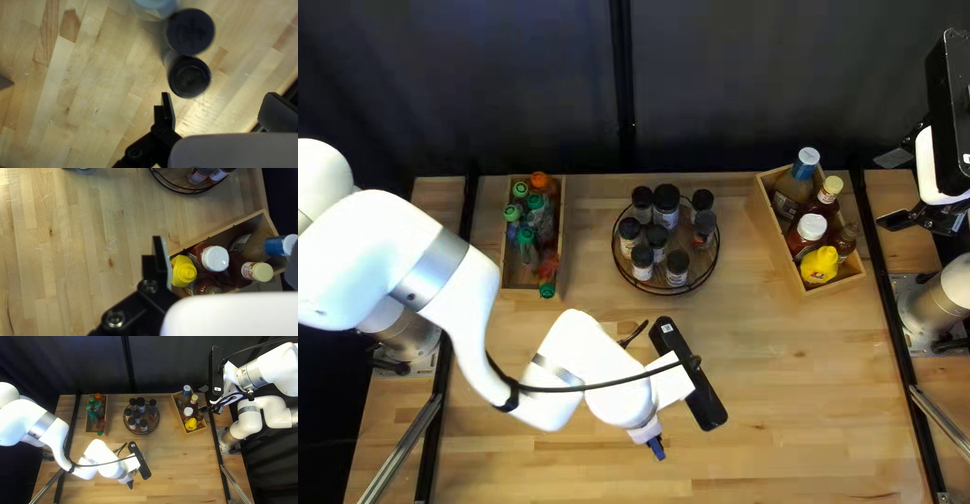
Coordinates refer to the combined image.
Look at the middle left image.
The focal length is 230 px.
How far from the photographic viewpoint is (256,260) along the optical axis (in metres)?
0.49

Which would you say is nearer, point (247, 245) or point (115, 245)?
point (247, 245)

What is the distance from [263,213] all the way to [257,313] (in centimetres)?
49.5

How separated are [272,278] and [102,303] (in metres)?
0.47

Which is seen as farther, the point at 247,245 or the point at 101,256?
the point at 101,256

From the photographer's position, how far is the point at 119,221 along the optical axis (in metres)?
0.60

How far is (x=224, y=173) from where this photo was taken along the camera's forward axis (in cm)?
53.3

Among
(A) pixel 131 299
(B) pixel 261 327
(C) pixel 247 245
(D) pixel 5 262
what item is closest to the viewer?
(B) pixel 261 327

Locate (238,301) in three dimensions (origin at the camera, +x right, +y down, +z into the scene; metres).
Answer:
(0.035, 0.019, 0.092)

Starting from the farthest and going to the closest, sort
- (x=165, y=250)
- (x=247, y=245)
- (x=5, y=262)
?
(x=5, y=262) → (x=247, y=245) → (x=165, y=250)

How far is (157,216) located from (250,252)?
24.3 centimetres

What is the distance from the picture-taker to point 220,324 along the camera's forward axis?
8.1cm

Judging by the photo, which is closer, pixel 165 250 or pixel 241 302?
pixel 241 302

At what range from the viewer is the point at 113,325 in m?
0.10

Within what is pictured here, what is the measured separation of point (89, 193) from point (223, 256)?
1.210ft

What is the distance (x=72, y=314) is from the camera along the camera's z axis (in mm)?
577

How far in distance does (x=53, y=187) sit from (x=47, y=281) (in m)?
0.24

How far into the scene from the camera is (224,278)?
532 millimetres

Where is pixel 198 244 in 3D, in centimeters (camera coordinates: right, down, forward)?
(11.3, -1.9, 52.6)

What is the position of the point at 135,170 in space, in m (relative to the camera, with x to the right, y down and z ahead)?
(-0.035, -0.221, 0.605)

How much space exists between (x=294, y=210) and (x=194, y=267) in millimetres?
522

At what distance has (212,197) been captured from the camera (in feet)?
2.08

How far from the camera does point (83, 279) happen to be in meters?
0.58
